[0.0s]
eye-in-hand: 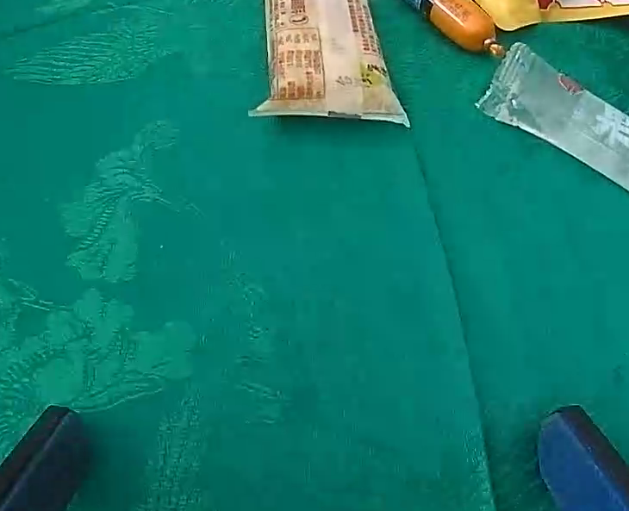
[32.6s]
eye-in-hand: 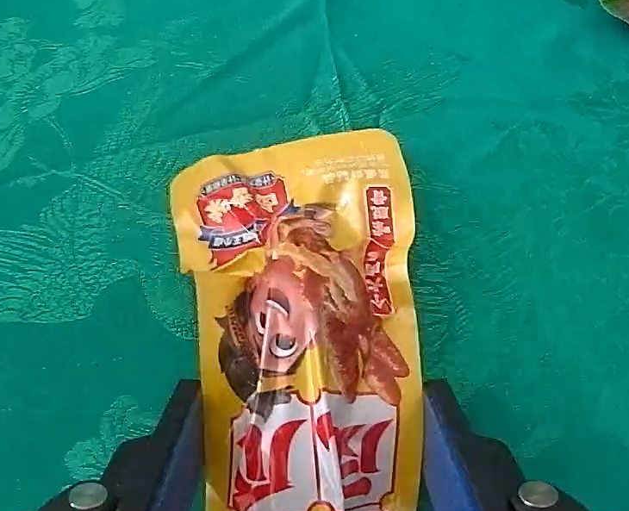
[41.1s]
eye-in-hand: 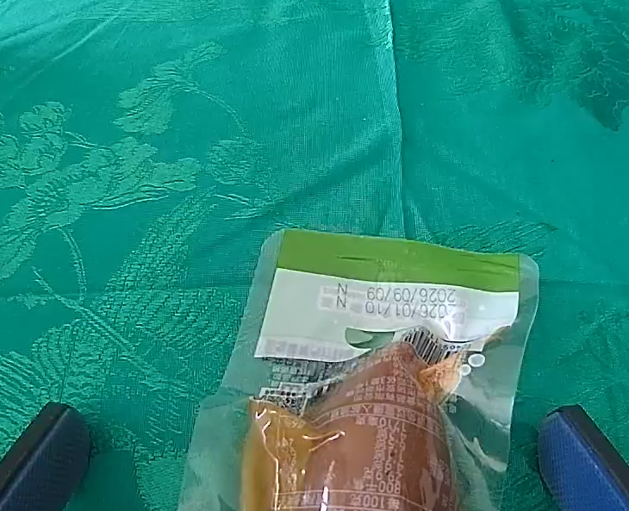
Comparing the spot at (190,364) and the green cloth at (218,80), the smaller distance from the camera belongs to the spot at (190,364).
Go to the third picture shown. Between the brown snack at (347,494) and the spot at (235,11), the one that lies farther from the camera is the spot at (235,11).
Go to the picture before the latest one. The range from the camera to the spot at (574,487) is 11.8 cm.
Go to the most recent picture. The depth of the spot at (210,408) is 11.7 cm.
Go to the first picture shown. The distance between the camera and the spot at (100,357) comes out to 12.1 cm.
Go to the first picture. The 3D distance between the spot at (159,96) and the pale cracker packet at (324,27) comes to 5.8 cm.
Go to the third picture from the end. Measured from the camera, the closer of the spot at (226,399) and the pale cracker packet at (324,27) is the spot at (226,399).
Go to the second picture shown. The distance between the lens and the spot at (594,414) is 12.6 cm.
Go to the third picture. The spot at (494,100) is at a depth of 18.5 cm.
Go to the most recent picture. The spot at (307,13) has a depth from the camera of 22.0 cm.
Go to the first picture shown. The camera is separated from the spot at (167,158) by 15.1 cm.
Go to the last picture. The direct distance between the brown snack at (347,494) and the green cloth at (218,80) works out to 15.4 cm.
